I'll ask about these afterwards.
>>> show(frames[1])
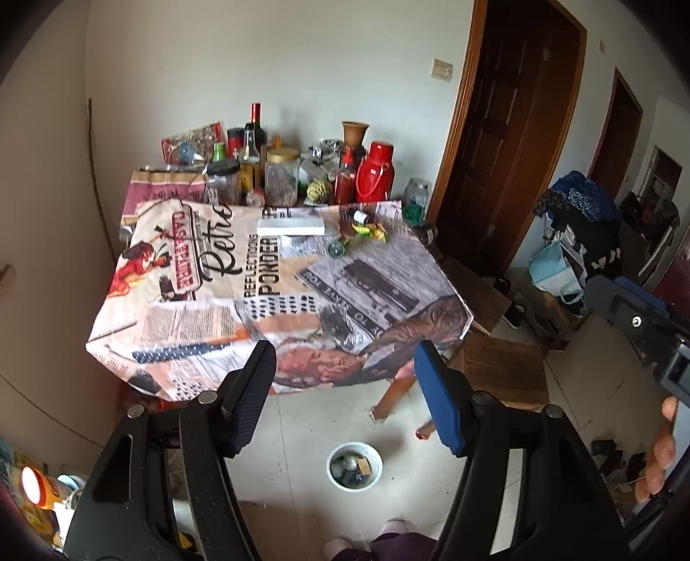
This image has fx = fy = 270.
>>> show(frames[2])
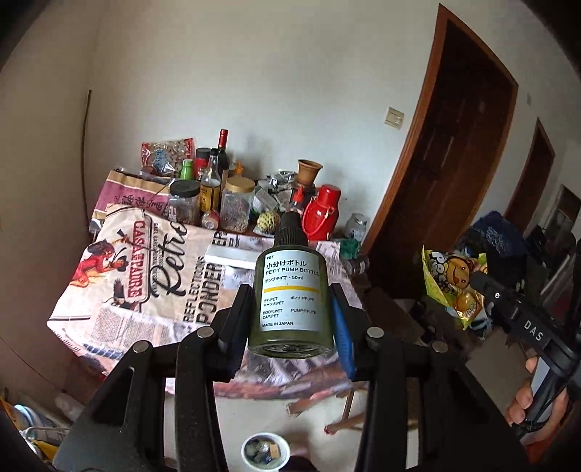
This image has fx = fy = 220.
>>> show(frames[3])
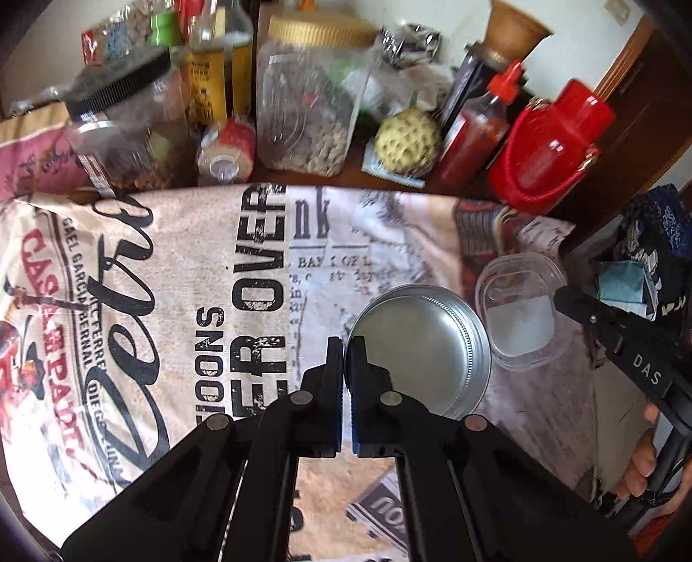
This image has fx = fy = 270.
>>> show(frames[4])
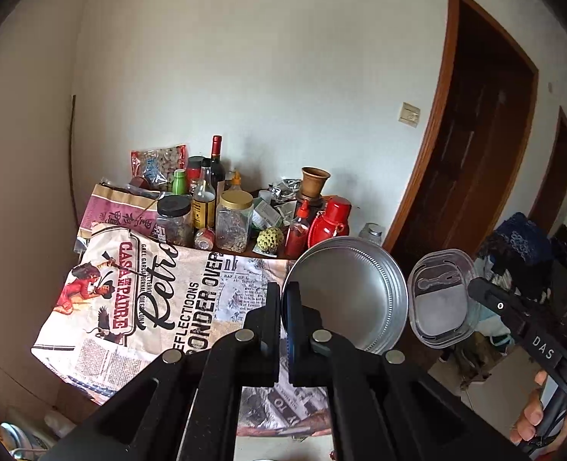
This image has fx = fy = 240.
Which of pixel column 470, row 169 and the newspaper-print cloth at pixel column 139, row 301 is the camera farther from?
pixel column 470, row 169
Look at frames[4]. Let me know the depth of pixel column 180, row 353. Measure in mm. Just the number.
68
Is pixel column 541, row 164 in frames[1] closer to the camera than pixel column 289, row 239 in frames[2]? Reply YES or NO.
NO
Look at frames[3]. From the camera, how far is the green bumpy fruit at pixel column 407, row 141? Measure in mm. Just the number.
235
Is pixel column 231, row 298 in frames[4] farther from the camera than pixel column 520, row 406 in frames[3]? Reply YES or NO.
YES
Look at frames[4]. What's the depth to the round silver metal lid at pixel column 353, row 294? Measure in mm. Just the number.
145
